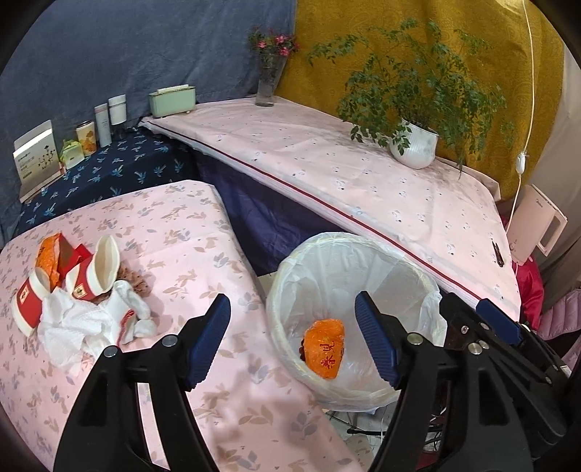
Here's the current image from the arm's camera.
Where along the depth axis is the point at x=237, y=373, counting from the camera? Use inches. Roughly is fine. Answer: 8 inches
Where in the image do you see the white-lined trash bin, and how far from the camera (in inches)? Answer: x=327, y=240, 13 inches
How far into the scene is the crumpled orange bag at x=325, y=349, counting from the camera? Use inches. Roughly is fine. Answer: 16 inches
